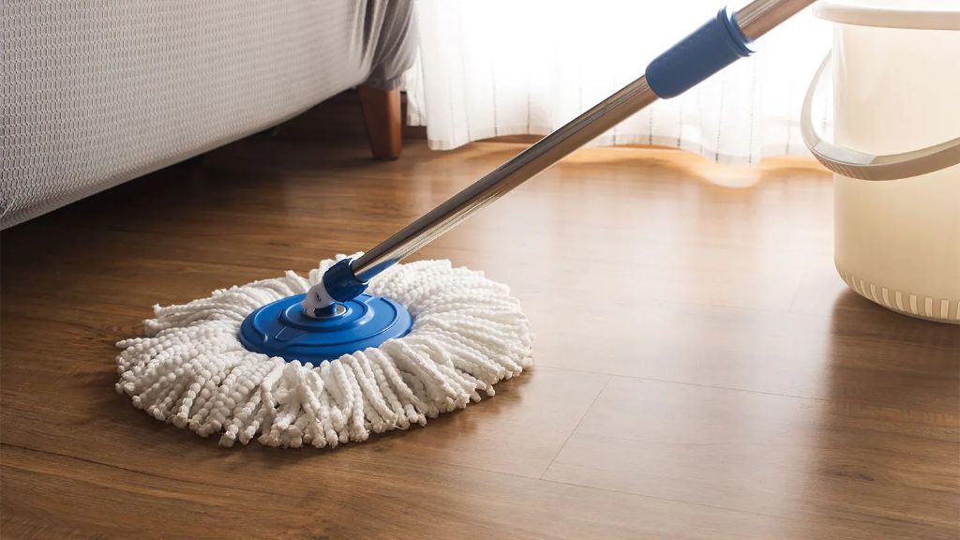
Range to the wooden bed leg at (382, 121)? Measured from the camera, the wooden bed leg at (382, 121) is 2466 millimeters away.
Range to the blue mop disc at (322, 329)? Measured from the camera, the blue mop disc at (322, 329) is 1573 millimeters away.
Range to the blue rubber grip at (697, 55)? Measured from the camera, the blue rubber grip at (697, 55) is 1310 millimeters away.
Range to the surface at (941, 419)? Measured from the camera, the surface at (941, 419) is 1446 millimeters away.
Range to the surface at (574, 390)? Measured from the camera, the surface at (574, 390) is 1532 millimeters away.
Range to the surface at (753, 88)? Measured from the camera, the surface at (753, 88) is 2272 millimeters away.
